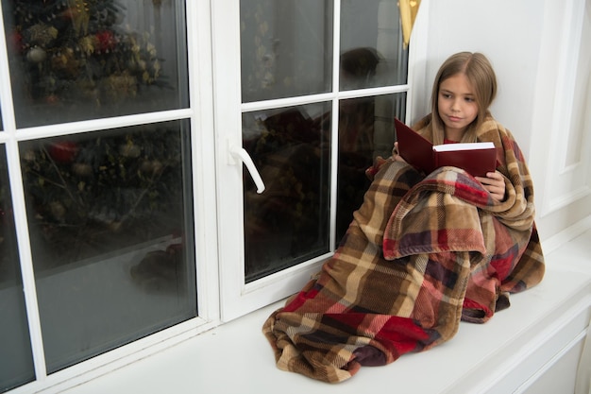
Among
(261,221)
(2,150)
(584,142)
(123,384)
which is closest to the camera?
(2,150)

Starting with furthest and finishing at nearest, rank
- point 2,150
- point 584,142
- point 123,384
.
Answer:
point 584,142 → point 123,384 → point 2,150

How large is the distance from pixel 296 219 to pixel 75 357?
65 cm

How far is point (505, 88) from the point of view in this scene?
1.77m

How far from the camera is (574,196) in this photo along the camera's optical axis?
6.73 feet

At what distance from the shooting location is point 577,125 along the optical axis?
200cm

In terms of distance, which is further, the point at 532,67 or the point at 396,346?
the point at 532,67

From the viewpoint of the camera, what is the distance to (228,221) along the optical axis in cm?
143

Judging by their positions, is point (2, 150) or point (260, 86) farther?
point (260, 86)

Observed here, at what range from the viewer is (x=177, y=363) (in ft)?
4.42

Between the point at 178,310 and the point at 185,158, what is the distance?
0.36m

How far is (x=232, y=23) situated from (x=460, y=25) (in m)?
0.80

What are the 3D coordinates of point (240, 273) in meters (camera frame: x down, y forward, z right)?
(0.18, 1.49, -0.13)

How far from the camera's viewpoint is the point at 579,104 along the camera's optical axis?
6.49 feet

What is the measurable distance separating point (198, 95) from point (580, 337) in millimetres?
1398

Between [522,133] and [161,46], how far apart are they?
3.47ft

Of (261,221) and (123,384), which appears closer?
(123,384)

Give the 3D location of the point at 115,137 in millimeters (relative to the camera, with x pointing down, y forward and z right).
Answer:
(-116, 1217, -352)

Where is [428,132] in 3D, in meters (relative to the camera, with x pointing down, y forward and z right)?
(-0.18, 1.75, 0.37)

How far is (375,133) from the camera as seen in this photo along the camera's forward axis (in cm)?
181

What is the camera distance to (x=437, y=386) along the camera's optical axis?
131 cm

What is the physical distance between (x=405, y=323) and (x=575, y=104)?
3.32 ft

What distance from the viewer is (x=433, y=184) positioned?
145 centimetres
